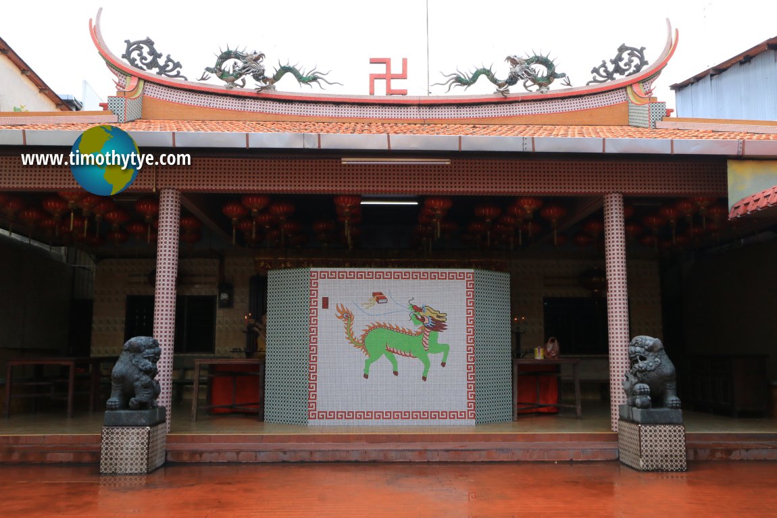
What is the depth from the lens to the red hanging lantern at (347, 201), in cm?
876.2
